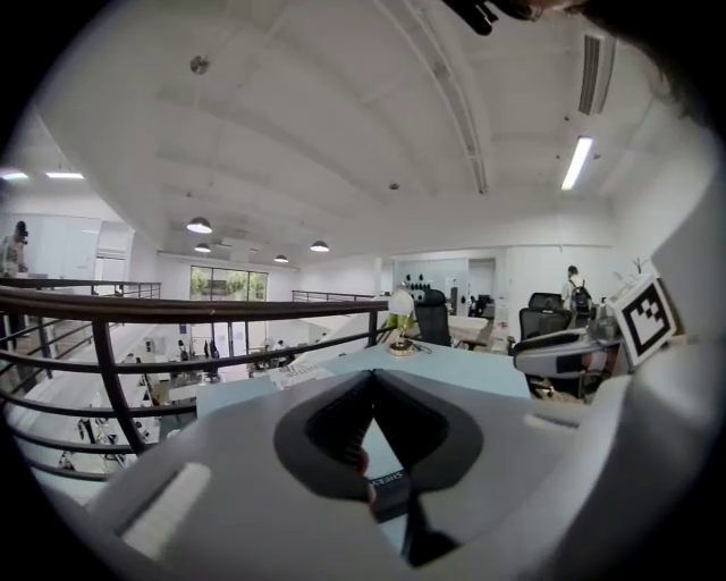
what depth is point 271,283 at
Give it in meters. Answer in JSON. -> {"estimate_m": 5.63}
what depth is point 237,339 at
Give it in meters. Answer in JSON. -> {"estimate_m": 5.45}
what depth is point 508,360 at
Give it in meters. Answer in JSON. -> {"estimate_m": 0.71}
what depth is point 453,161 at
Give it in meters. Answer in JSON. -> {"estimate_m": 2.56}
